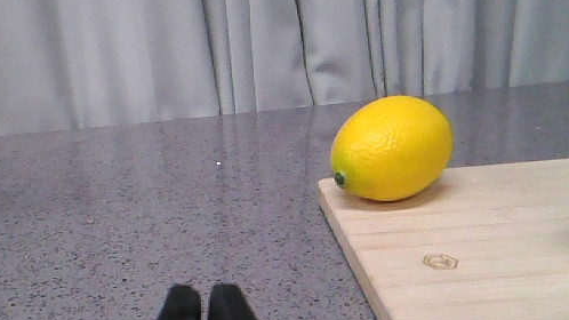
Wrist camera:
Can you estimate how wide the lemon actually is?
=> 0.076 meters, roughly.
What's the range from the camera to the lemon?
=> It's about 0.350 meters away.
